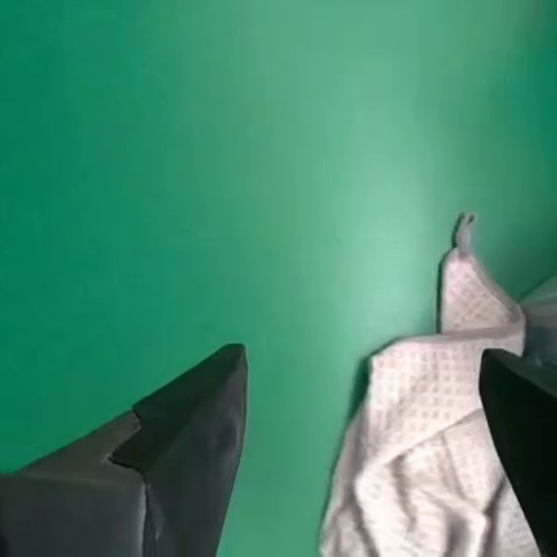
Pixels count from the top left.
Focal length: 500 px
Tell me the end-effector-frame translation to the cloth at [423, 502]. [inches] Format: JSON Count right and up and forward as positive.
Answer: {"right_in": 1.8, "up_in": -6.2, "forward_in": 4.7}
